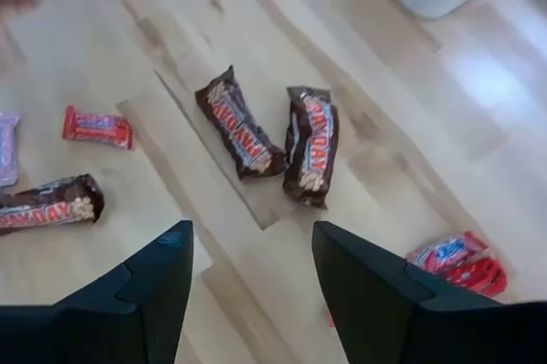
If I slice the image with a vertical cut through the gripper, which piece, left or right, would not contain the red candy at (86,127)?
right
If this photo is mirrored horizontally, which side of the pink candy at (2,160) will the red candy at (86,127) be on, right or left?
left
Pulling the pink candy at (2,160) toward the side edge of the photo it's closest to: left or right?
left
